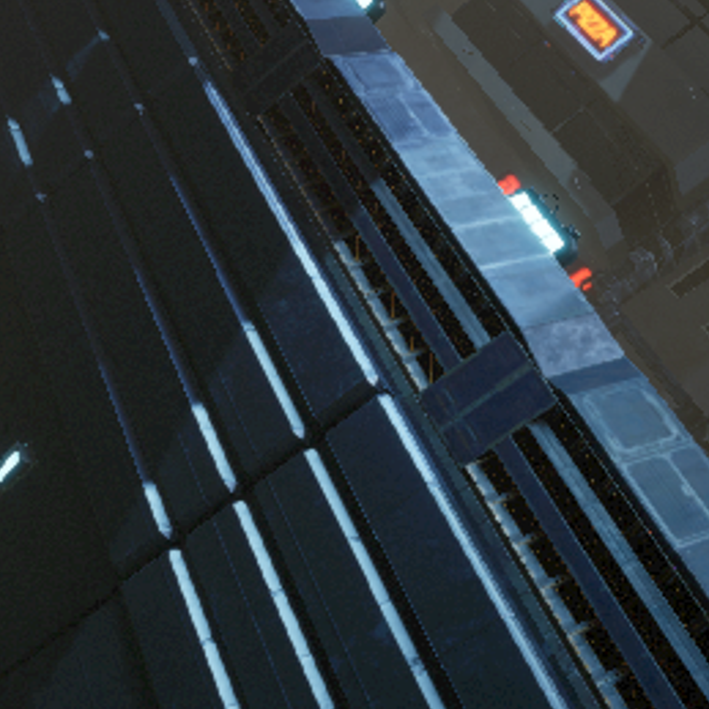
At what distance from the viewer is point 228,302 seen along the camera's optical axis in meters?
10.4

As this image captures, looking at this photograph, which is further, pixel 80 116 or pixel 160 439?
pixel 80 116

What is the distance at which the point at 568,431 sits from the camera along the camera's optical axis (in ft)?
27.4

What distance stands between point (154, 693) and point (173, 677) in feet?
1.11

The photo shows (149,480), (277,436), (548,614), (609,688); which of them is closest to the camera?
(609,688)

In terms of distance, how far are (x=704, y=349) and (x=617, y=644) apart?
15.2 m

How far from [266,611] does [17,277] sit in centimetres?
664

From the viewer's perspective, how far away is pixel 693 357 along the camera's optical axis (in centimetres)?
2081

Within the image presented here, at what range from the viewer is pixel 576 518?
7924mm

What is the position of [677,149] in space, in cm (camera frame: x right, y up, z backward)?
(707, 426, -2008)

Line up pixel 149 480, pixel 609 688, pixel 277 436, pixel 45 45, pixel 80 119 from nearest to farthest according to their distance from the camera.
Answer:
pixel 609 688 → pixel 277 436 → pixel 149 480 → pixel 80 119 → pixel 45 45

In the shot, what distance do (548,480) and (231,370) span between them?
3776 millimetres

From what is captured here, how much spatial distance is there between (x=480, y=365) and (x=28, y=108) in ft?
28.7

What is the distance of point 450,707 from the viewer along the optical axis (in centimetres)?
722

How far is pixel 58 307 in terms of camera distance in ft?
39.0

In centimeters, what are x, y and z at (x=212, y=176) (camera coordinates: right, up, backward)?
(-171, 203, -1153)

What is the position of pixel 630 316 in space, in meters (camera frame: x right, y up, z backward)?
(6.90, 0.81, -22.10)

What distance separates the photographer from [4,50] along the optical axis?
15.2m

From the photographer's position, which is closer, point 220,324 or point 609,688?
point 609,688

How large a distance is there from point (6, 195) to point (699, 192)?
14.9 m

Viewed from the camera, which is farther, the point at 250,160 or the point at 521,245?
the point at 250,160

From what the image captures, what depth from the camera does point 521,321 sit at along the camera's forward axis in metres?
9.12

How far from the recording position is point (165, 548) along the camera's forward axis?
9.53 metres
